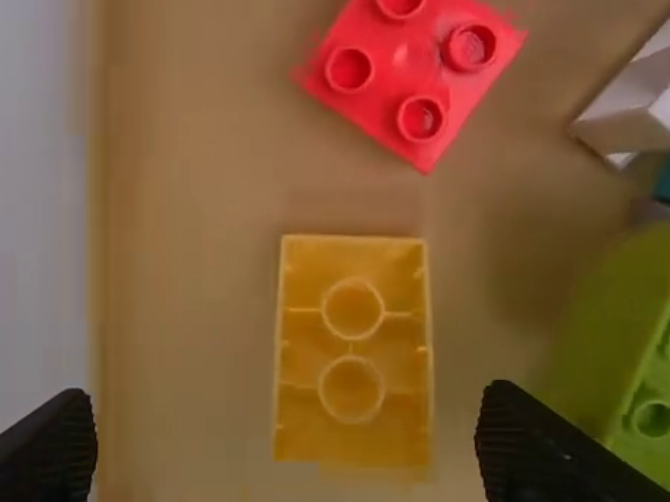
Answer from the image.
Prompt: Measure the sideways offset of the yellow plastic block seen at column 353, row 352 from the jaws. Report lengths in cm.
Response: right: 1.4 centimeters

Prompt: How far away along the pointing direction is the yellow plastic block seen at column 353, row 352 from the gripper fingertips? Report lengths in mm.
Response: 27 millimeters

